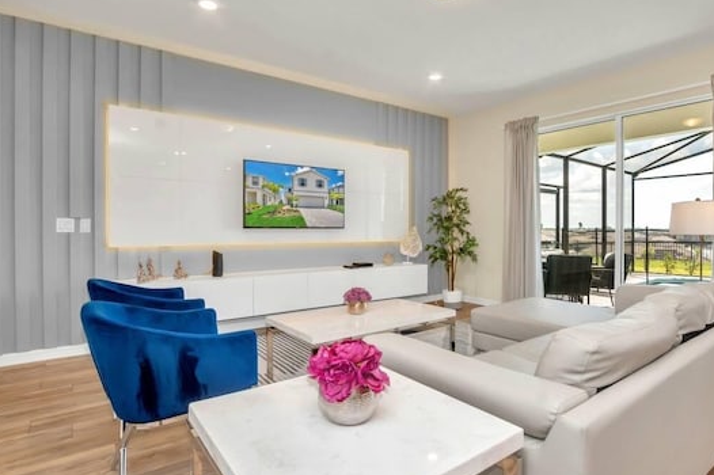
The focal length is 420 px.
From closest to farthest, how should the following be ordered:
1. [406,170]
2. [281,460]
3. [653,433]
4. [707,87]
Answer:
[281,460] < [653,433] < [707,87] < [406,170]

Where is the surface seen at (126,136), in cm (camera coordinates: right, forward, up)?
(-203, 370, 89)

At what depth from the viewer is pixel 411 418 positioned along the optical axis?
1161 mm

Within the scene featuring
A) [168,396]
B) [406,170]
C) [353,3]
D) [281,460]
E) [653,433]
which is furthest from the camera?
[406,170]

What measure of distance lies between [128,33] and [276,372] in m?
3.11

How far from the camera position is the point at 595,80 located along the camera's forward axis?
458 cm

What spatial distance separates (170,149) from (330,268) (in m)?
2.10

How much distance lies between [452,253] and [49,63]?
186 inches

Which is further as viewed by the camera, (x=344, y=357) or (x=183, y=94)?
(x=183, y=94)

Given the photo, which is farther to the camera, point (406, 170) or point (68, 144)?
point (406, 170)

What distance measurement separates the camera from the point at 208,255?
419cm

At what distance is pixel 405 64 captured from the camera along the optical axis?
4.21 metres

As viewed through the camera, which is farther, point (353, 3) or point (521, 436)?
point (353, 3)

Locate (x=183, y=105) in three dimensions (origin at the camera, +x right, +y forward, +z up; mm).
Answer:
(-1652, 4002, 1264)

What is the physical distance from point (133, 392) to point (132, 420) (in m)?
0.12

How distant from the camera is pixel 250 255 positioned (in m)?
4.45

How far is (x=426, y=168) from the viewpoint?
5868 millimetres

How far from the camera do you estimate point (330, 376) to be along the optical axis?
1.12 meters

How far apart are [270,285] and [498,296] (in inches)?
124

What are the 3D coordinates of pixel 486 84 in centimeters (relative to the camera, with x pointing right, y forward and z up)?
(150, 480, 176)

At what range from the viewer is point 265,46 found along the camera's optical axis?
384 centimetres

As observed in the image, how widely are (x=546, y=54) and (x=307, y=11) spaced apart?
7.55ft

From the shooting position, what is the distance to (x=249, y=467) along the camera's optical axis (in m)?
0.94
